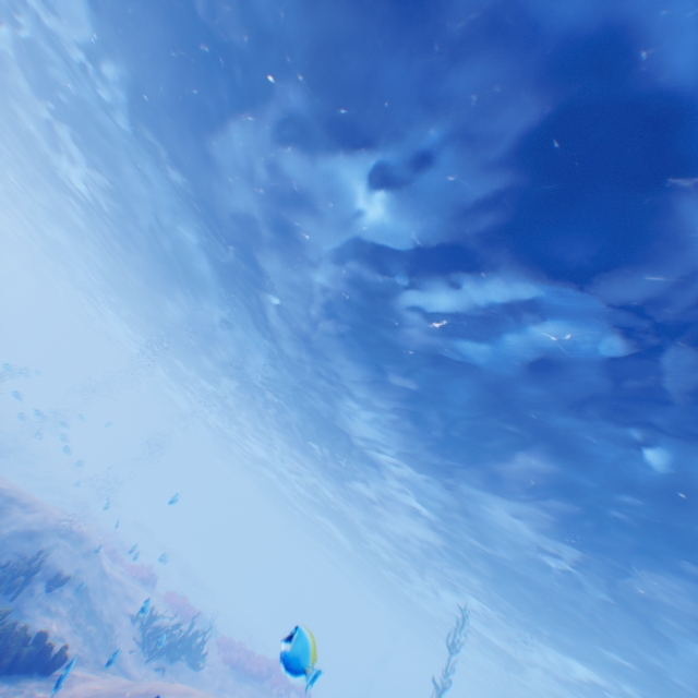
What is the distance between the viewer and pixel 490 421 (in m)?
11.6

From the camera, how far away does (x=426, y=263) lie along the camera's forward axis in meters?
9.20

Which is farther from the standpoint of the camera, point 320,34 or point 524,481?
point 524,481

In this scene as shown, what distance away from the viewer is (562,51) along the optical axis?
17.4 ft

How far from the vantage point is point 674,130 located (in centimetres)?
512

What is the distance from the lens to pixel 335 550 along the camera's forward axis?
46.6 metres

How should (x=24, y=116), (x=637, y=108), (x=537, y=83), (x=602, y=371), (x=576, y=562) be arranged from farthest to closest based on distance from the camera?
(x=24, y=116)
(x=576, y=562)
(x=602, y=371)
(x=537, y=83)
(x=637, y=108)

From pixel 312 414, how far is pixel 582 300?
16099mm

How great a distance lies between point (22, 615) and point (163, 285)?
18.2 metres

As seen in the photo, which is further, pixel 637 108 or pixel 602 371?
pixel 602 371

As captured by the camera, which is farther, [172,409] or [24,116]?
[172,409]

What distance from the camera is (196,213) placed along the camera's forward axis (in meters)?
14.6

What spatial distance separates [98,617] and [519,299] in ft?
50.1

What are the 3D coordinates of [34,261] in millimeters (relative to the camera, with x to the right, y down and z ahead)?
(-42683, -11910, 47344)

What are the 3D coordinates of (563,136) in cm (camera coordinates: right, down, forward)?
(364, -360, 593)

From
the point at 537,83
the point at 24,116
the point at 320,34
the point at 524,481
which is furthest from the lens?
the point at 24,116

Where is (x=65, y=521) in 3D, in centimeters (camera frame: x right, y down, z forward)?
(-937, 572, 1155)

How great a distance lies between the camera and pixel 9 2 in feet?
43.4

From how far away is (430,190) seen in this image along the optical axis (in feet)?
26.0

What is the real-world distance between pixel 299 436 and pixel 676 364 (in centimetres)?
2162

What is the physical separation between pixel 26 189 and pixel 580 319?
38.5 metres

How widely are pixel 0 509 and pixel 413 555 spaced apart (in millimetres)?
24957

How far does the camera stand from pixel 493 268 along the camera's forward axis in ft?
26.8
